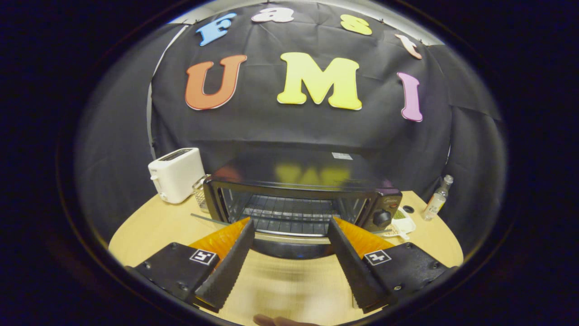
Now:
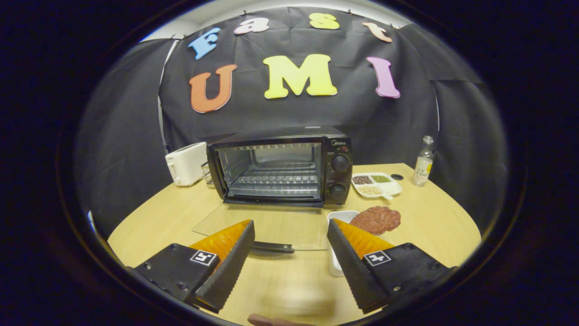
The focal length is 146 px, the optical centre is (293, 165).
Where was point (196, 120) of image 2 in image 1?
[189, 118]
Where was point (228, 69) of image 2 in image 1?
[236, 61]
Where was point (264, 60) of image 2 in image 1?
[282, 55]
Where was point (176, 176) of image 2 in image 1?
[161, 192]
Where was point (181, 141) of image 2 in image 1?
[169, 141]
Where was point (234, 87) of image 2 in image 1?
[239, 83]
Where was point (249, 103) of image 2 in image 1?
[255, 104]
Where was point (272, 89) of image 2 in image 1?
[287, 92]
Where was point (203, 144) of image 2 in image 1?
[195, 152]
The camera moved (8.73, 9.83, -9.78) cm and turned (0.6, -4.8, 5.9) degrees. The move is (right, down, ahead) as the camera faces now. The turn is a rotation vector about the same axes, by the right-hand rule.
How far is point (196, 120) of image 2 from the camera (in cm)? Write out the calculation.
Match in image 1: (189, 118)
Lens distortion: too large to triangulate
Depth by eye: about 64.4 cm
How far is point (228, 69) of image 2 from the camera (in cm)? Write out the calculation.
Match in image 1: (236, 61)
Lens distortion: too large to triangulate
Depth by eye: about 55.9 cm
